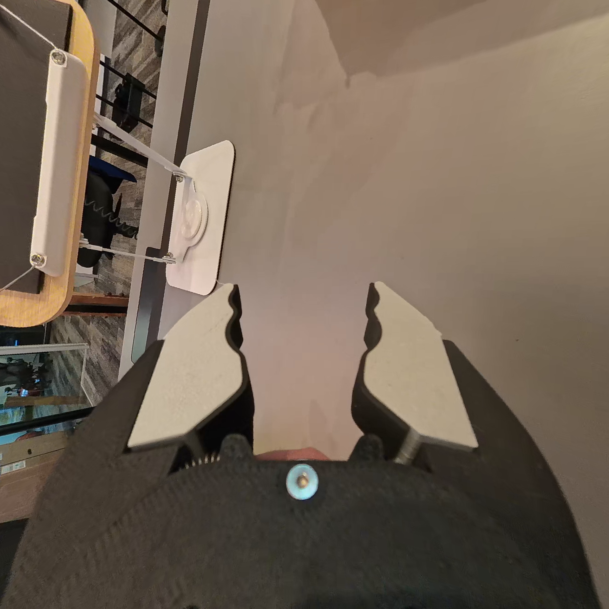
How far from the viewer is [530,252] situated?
0.515 ft

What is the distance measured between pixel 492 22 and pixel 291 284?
24.7 centimetres

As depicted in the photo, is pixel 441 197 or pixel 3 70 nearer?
pixel 441 197

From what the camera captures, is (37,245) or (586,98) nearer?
(586,98)

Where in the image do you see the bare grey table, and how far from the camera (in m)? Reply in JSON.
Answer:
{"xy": [428, 197], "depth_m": 0.196}

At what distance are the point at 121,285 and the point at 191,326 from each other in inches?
127.01

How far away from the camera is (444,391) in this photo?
71 mm

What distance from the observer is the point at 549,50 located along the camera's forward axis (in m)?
0.156

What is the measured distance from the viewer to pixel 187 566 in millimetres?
39

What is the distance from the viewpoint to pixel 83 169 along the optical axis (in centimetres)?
27.1

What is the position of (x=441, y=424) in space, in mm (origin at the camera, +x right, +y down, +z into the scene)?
(33, 29, 62)

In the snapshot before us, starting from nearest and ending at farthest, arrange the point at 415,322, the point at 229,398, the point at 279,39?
the point at 229,398 < the point at 415,322 < the point at 279,39

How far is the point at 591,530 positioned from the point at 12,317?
0.493 m

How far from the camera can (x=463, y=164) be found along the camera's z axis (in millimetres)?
182

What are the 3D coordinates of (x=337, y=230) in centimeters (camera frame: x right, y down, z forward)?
(3.2, -7.2, 24.6)

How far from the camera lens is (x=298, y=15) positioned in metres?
0.294

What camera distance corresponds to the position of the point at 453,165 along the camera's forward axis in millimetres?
186

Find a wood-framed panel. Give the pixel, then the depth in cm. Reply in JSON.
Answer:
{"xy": [82, 168], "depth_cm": 26.8}

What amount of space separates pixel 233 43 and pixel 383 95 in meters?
0.307
